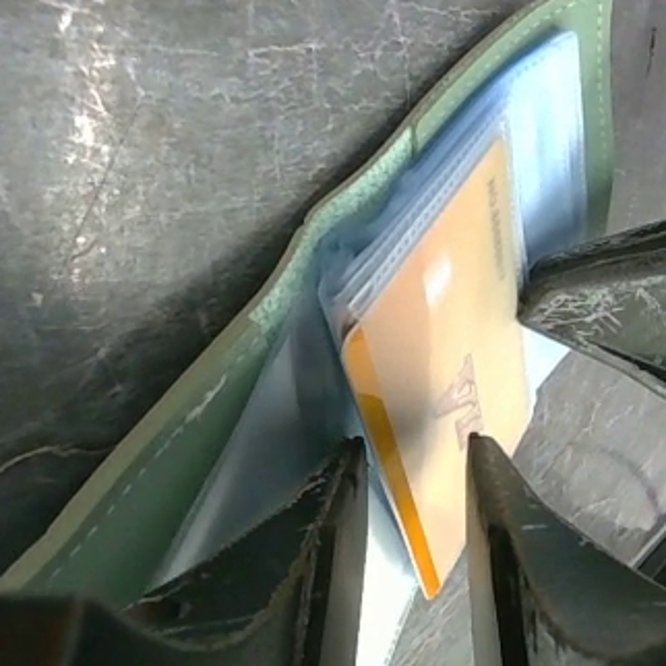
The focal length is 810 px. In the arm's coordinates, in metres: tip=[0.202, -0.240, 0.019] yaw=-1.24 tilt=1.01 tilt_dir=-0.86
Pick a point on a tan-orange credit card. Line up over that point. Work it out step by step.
Tan-orange credit card: pixel (433, 354)
Spot straight below the gripper: (405, 459)
Gap right in the picture ≈ 0.009 m
Gap up in the picture ≈ 0.018 m
Picture right, in the arm's axes = (cos(yaw), sin(yaw)) = (cos(-1.24), sin(-1.24)) = (0.325, -0.946)
Picture up, in the arm's axes = (-sin(yaw), cos(yaw)) = (0.946, 0.325)
Move = gap right × picture right + gap up × picture up = 0.009 × (0.325, -0.946) + 0.018 × (0.946, 0.325) = (0.020, -0.003) m
Goal = tip + move = (0.202, -0.240) + (0.020, -0.003) = (0.222, -0.243) m
Distance to move = √(0.020² + (-0.003)²) = 0.02022 m
Lined up before the move (within 0.02 m)? 0.02022 ≥ 0.02, so no
